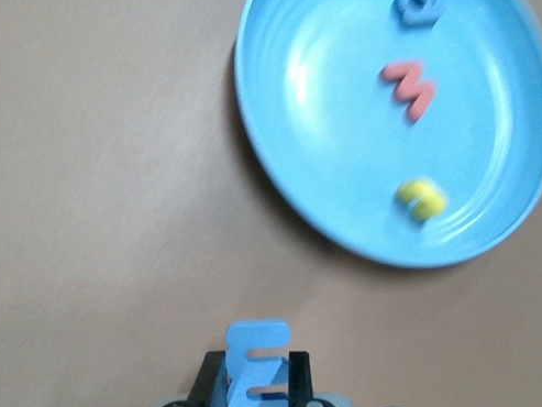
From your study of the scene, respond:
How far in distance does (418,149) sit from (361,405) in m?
0.15

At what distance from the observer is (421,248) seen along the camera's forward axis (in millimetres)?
229

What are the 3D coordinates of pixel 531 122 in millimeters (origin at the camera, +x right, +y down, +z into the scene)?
(163, -51, 260)

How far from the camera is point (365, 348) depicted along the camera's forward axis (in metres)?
0.23

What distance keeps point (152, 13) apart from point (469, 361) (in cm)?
26.3

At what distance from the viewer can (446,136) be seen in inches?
10.10

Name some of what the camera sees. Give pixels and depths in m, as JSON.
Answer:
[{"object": "yellow letter", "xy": [422, 196], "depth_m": 0.223}, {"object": "sky blue plate", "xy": [316, 84], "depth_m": 0.240}, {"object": "dark blue letter", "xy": [416, 3], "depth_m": 0.261}, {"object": "red letter", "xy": [411, 88], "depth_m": 0.248}]

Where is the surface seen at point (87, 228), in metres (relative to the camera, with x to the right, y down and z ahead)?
(-0.086, 0.012, 0.202)

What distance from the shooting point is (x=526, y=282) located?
0.857ft

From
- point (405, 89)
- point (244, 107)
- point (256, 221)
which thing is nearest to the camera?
point (244, 107)

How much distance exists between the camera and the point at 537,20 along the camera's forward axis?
0.29 metres

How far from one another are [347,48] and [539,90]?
0.12m

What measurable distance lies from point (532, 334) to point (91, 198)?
0.880 feet

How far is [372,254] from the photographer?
0.683ft

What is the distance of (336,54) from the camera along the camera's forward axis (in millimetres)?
246

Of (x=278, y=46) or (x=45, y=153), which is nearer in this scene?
(x=45, y=153)

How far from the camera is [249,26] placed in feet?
0.70
